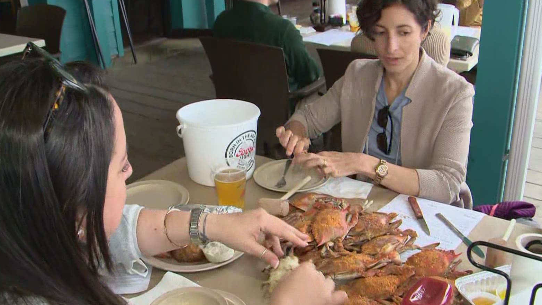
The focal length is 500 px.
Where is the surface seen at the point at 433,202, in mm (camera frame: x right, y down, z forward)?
(461, 141, 1403)

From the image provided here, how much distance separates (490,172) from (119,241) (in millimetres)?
1726

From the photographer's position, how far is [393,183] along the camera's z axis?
1.49 m

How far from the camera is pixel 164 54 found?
21.6 feet

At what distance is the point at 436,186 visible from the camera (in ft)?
4.98

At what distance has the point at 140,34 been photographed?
7.38 meters

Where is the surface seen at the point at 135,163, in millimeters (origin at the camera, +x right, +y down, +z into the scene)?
(-1025, 86, 3820)

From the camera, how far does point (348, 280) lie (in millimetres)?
1073

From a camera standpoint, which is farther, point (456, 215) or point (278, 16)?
point (278, 16)

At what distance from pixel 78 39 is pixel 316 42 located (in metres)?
3.45

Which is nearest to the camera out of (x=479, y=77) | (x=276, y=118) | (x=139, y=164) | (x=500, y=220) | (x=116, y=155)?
(x=116, y=155)

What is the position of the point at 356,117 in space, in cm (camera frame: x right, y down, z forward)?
(33, -13, 190)

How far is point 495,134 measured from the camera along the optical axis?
216 cm

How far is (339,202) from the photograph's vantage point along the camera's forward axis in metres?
1.35

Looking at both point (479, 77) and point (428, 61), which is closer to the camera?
point (428, 61)

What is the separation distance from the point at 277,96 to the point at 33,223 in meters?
2.08

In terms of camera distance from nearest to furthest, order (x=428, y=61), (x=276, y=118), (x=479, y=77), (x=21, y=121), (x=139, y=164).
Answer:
(x=21, y=121) < (x=428, y=61) < (x=479, y=77) < (x=276, y=118) < (x=139, y=164)

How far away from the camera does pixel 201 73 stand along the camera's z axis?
19.1 feet

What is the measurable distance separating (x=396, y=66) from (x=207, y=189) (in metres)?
0.78

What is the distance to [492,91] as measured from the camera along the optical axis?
82.7 inches

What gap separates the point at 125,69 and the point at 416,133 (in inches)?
193

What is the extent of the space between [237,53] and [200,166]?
4.21 ft
